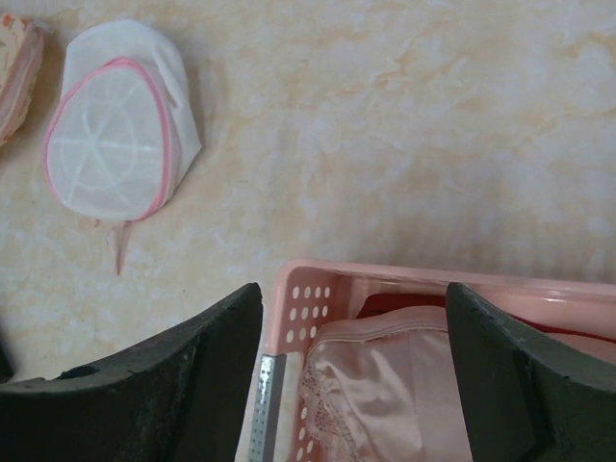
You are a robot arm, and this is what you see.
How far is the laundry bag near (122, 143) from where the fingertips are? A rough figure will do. Distance from the fingertips to the laundry bag near (122, 143): 341 millimetres.
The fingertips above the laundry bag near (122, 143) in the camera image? No.
